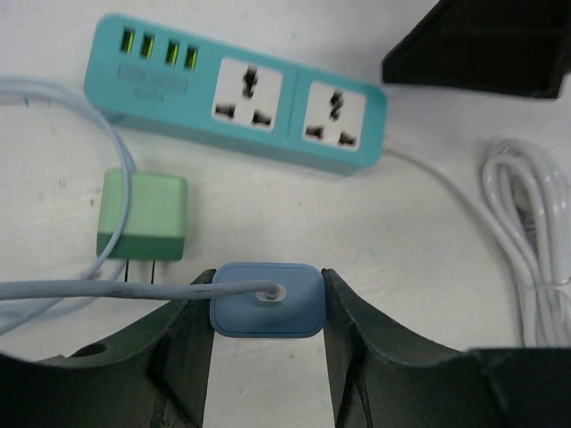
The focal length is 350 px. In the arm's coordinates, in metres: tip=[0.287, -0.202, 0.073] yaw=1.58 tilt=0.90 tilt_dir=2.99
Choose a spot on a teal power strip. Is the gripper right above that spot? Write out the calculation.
Teal power strip: at (157, 79)
Going straight down, the gripper lands at: (272, 274)
Error right in the picture ≈ -0.054 m
Error up in the picture ≈ 0.095 m
Picture right, in the arm's axes = (cos(yaw), sin(yaw)) = (cos(1.58), sin(1.58)) = (-0.009, 1.000)
Picture up, in the arm's axes = (-sin(yaw), cos(yaw)) = (-1.000, -0.009)
Move = error right * picture right + error up * picture up = -0.054 * (-0.009, 1.000) + 0.095 * (-1.000, -0.009) = (-0.095, -0.055) m
Target = tip + move = (0.287, -0.202) + (-0.095, -0.055) = (0.192, -0.257) m
Length of the move = sqrt((-0.095)^2 + (-0.055)^2) = 0.110 m
Lined up (within 0.02 m)? 0.110 >= 0.02, so no
